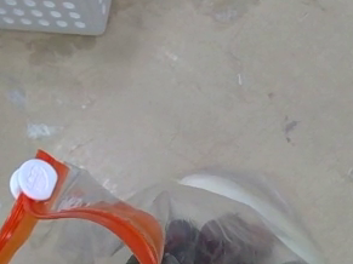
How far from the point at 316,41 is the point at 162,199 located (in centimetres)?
17.1

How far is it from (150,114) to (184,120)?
27 mm

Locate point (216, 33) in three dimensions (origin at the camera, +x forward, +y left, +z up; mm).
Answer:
(422, -31, 79)

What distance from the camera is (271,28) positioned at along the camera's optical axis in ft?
1.37

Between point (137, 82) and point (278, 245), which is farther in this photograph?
point (137, 82)

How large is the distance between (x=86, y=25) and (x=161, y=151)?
114 millimetres

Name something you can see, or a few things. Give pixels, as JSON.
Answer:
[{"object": "white slider", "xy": [33, 179]}, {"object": "orange-red zipper", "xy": [100, 219]}]

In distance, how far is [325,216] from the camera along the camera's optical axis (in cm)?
37.1

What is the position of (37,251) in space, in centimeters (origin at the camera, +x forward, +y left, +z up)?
(38.0, 10.2, -8.7)

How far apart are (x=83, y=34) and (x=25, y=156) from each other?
0.11 m

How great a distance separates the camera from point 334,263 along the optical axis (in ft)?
1.19

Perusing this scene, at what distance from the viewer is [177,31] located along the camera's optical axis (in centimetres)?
42.5

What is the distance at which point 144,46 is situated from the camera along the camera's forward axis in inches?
16.68

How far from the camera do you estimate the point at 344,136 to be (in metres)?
0.39

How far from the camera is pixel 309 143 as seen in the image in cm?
38.8

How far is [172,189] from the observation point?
1.267ft
